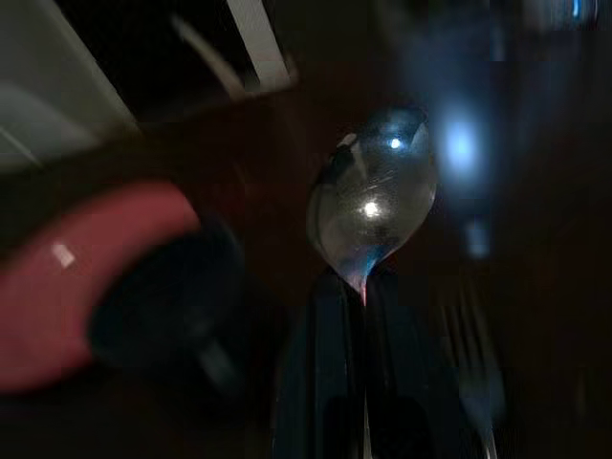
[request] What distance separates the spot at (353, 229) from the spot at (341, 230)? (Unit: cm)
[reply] 0.3cm.
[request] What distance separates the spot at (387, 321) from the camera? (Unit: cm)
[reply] 7.8cm.
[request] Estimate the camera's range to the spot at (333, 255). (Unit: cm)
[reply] 10.7cm.
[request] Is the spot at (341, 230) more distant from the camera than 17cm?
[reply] No.
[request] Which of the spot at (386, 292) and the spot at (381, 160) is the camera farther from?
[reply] The spot at (381, 160).
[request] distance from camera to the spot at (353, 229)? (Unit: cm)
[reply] 10.4cm.
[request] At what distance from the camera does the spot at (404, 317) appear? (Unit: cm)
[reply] 7.9cm.
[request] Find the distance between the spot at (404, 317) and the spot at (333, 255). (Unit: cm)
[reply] 3.2cm.
